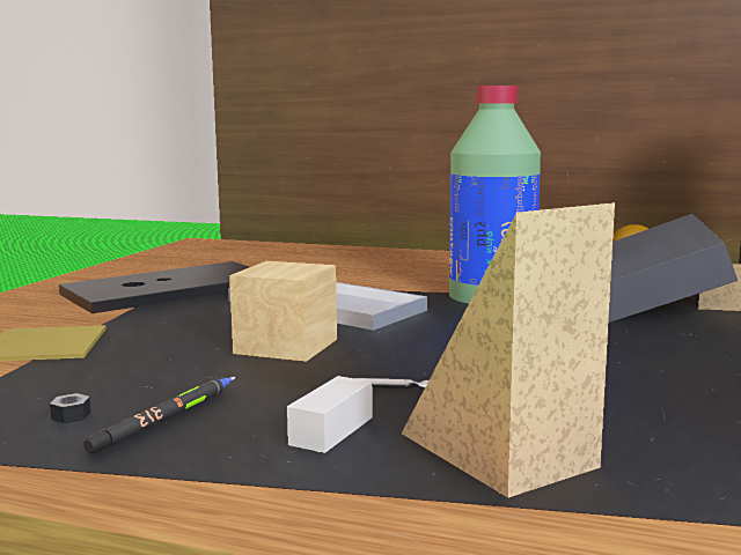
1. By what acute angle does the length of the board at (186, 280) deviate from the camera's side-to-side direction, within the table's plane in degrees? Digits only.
37
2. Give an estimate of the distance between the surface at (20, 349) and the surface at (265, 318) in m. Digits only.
0.15
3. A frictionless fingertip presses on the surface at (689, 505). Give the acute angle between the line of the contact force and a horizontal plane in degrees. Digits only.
90
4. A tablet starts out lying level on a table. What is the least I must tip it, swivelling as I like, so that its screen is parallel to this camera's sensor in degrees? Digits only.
78
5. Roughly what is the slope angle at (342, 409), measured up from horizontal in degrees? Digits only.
89
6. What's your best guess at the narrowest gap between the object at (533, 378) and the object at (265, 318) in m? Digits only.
0.12
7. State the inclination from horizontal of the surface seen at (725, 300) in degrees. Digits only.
90
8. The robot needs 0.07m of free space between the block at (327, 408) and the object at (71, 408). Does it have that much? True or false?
true
